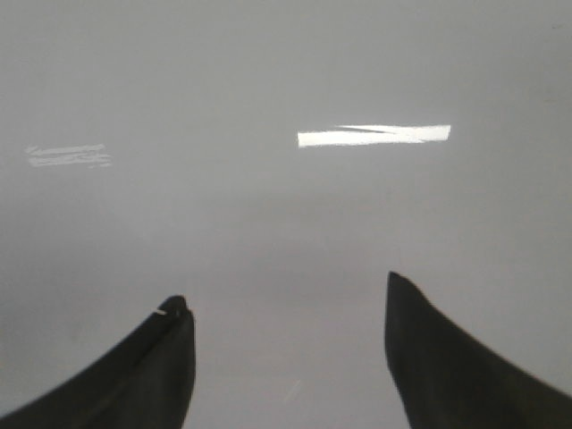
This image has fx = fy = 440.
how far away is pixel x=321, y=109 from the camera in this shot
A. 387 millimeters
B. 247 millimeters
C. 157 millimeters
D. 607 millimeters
A.
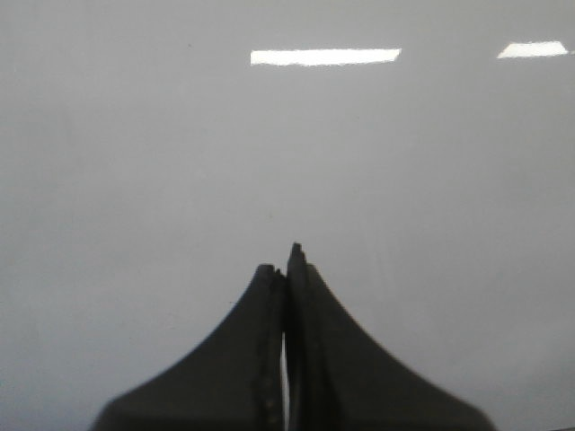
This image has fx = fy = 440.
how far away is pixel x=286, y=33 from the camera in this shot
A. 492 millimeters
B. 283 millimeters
B.
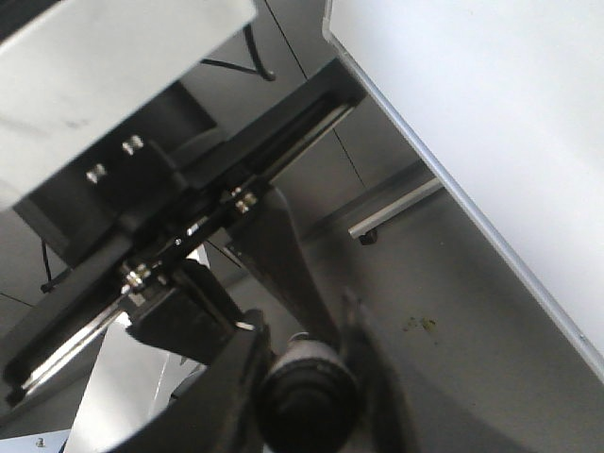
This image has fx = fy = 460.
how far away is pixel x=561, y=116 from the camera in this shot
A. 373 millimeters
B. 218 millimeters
A.
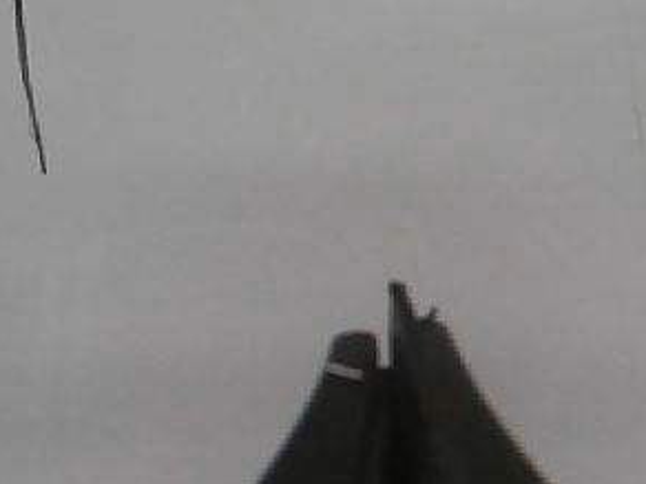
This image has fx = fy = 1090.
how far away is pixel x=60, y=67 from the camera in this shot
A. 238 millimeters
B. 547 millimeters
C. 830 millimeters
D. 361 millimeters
D.
